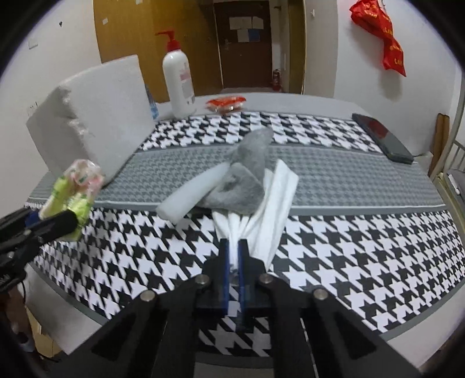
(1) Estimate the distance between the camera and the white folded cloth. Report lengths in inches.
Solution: 5.7
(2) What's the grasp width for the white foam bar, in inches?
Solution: 0.8
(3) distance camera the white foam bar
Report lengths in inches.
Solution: 5.8
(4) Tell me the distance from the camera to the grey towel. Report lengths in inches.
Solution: 5.3
